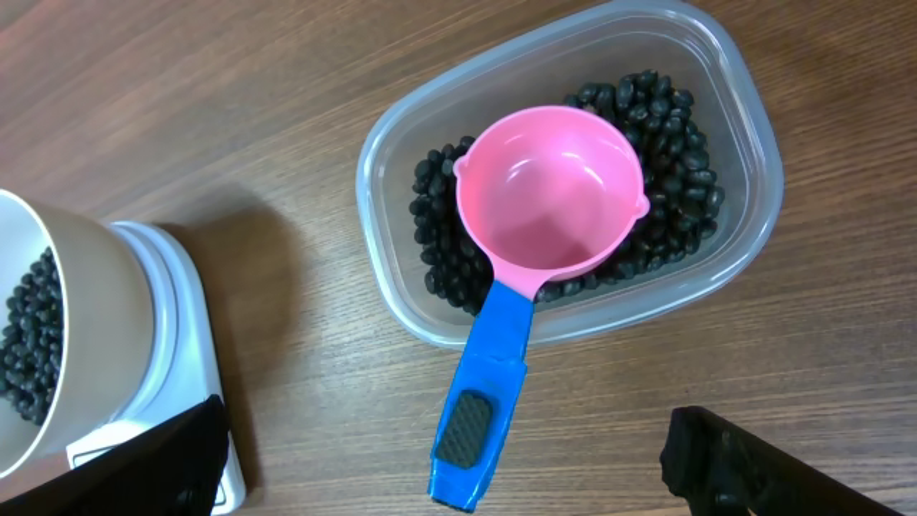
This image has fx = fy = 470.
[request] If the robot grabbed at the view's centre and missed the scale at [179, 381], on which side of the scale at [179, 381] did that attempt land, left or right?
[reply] Right.
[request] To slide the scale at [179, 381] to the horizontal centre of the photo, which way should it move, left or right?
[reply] Right.
